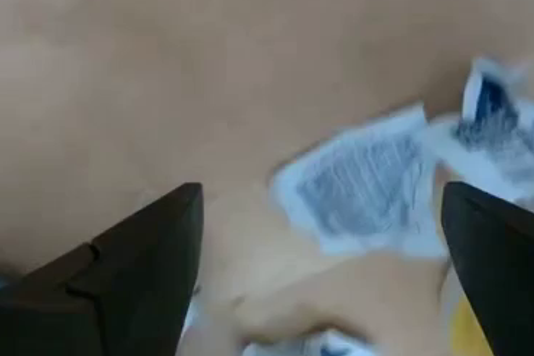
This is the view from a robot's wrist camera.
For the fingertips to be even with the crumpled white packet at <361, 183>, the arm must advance 25 millimeters.
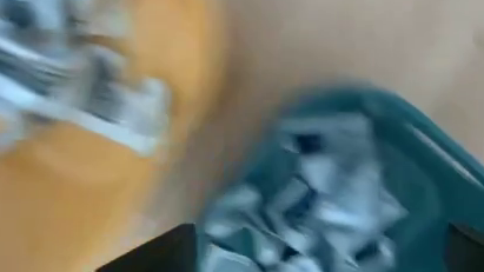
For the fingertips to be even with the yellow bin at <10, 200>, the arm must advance 62 millimeters.
